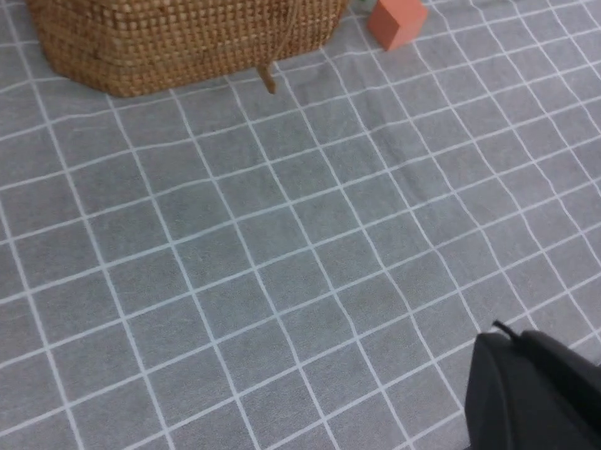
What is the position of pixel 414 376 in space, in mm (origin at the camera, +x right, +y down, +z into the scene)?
(82, 110, 410)

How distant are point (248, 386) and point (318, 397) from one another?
0.050 meters

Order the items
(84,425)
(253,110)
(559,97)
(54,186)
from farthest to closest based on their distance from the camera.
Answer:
(559,97)
(253,110)
(54,186)
(84,425)

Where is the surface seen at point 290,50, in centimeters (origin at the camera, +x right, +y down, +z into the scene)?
(-0.8, -15.0, 48.9)

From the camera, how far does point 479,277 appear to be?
0.460 meters

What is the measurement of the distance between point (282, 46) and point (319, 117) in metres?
0.066

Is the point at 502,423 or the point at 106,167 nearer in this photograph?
the point at 502,423

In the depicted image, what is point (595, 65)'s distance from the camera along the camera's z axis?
1.982 ft

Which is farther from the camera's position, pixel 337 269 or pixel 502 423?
pixel 337 269

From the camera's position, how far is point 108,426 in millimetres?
344

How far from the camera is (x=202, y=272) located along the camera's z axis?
0.400m

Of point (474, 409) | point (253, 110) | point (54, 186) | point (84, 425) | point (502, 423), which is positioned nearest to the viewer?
point (502, 423)

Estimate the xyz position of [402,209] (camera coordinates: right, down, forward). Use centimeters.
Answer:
(8.4, -1.3, 46.7)

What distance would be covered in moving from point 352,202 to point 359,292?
76mm

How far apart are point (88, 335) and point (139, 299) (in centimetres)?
3.9

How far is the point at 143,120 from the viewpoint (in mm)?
437

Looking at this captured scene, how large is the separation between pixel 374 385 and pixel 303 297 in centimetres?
7.9

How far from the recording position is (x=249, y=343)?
1.273ft

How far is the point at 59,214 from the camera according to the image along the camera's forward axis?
0.391 meters

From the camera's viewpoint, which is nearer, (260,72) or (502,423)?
(502,423)

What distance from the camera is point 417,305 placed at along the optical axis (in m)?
0.434

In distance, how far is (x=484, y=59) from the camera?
1.853 ft

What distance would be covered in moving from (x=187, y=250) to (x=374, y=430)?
180 millimetres
